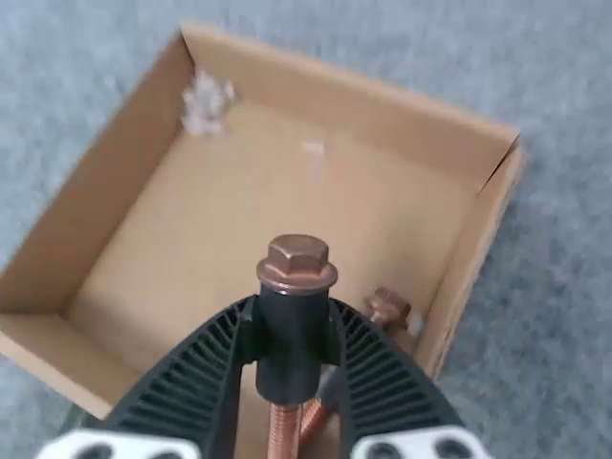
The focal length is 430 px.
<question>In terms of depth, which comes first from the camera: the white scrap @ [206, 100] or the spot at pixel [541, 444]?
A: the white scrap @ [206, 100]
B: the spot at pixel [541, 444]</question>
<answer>B</answer>
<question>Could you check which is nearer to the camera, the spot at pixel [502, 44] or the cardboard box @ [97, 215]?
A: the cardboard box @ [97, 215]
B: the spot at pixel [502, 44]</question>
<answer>A</answer>
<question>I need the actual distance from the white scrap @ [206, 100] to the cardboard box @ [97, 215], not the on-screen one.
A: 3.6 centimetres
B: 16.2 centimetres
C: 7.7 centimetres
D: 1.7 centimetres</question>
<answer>C</answer>
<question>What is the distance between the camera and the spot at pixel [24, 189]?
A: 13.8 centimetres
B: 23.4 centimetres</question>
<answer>B</answer>
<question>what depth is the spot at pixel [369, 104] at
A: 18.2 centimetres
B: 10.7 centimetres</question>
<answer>A</answer>
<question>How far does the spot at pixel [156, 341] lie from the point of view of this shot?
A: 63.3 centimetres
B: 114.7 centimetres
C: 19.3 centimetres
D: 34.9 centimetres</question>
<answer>C</answer>
